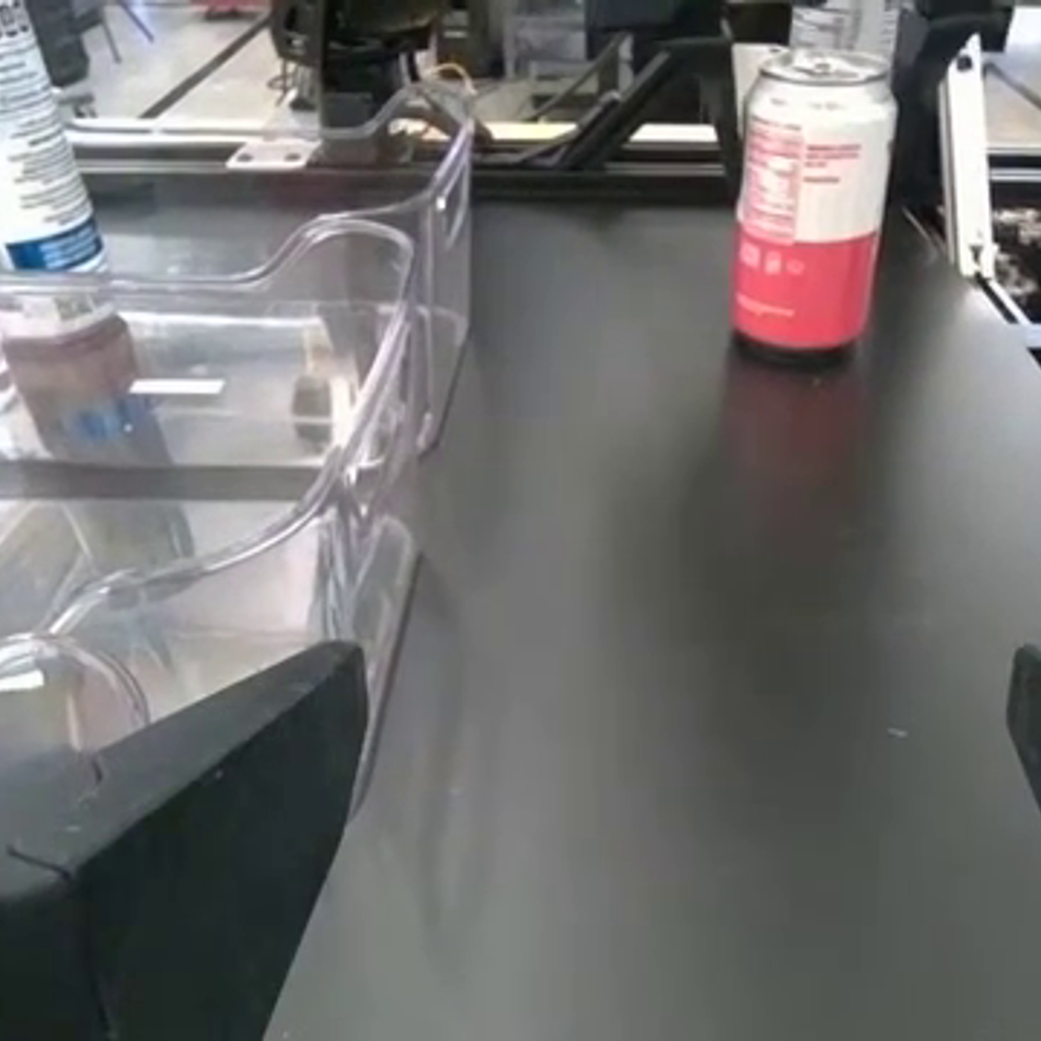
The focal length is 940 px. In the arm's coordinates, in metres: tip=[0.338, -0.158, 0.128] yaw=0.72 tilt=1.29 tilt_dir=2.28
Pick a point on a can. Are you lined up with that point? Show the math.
Can: pixel (822, 105)
Spot straight below the gripper: below the picture
Offset right in the picture ≈ 0.076 m
Offset up in the picture ≈ 0.340 m
Picture right, in the arm's axes = (cos(yaw), sin(yaw)) = (cos(0.72), sin(0.72)) = (0.752, 0.659)
Picture up, in the arm's axes = (-sin(yaw), cos(yaw)) = (-0.659, 0.752)
Move = offset right × picture right + offset up × picture up = 0.076 × (0.752, 0.659) + 0.340 × (-0.659, 0.752) = (-0.167, 0.306) m
Goal = tip + move = (0.338, -0.158) + (-0.167, 0.306) = (0.171, 0.148) m
Distance to move = √((-0.167)² + 0.306²) = 0.349 m
Lined up (within 0.02 m)? 0.349 ≥ 0.02, so no
